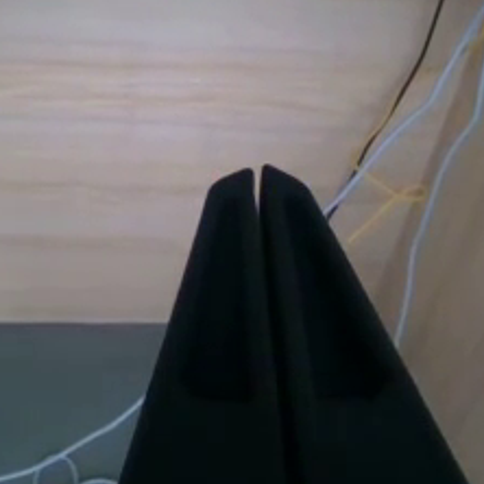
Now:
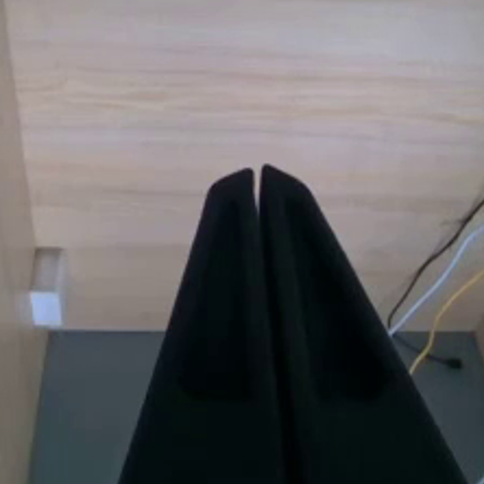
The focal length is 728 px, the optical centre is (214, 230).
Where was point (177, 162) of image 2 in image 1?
[29, 151]
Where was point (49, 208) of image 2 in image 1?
out of view
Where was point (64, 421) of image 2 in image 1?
out of view
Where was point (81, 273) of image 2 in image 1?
out of view
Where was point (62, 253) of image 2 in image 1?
out of view
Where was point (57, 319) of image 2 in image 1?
out of view
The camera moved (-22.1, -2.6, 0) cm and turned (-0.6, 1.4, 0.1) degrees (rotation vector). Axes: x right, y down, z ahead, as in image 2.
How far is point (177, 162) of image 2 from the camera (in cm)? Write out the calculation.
Same point in image 1: (29, 151)
Lens distortion: small
Without the rotation = (29, 151) rotated by (0.6, -1.4, -0.1) degrees = (10, 143)
Parallax in x = 10 - 177 = -167 px
Pixels from centre = 10 - 214 = -204 px
Depth = (focal length * move right - pixels from centre * move ahead) / parallax = (728 * (-22.1) - (-204) * 0) / (-167) = (-16088.8 - 0) / (-167) = -16088.8 / (-167) = 96.3 cm
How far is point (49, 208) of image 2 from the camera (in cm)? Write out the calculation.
Same point in image 1: out of view, so can't triangulate
Estimated depth ~ 99.7 cm
